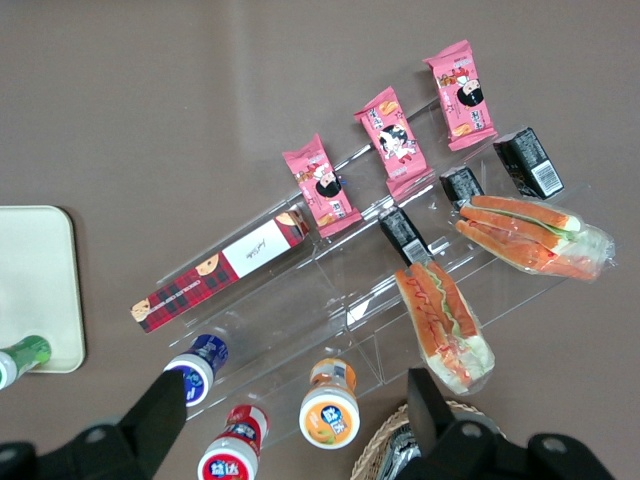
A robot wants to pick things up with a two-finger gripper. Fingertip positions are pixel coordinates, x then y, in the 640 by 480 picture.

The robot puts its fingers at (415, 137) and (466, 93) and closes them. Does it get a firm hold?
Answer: No

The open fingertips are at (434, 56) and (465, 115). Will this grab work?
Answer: No

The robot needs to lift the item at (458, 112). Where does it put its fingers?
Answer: [[423, 91], [490, 114]]

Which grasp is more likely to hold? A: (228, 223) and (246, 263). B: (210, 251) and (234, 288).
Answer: B

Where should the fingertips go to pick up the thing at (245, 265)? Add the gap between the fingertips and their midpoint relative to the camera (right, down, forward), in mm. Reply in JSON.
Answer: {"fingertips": [[209, 249], [235, 290]], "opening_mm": 61, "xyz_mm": [-130, 37, 491]}

